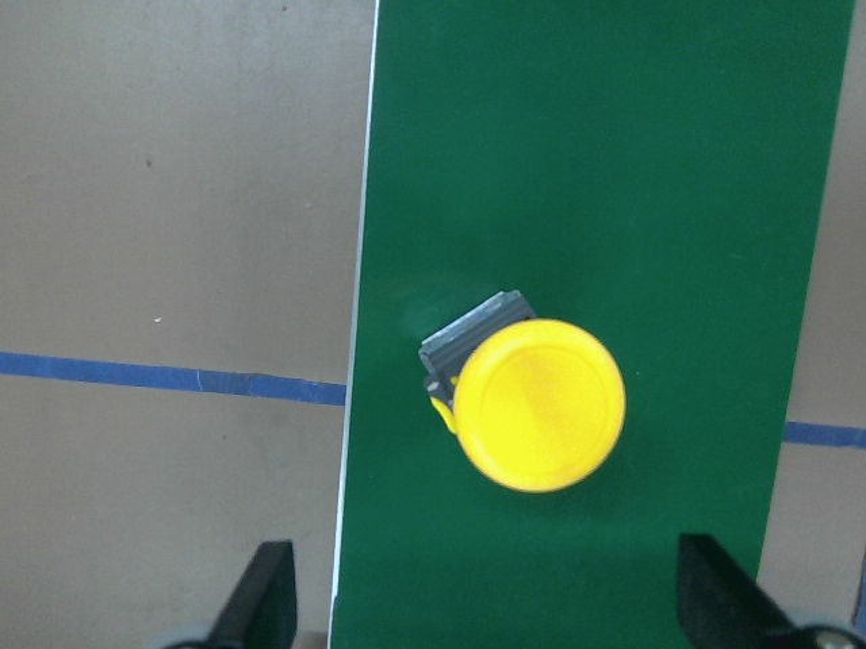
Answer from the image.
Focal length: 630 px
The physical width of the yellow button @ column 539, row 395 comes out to 4cm.
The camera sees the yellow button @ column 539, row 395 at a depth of 16cm.
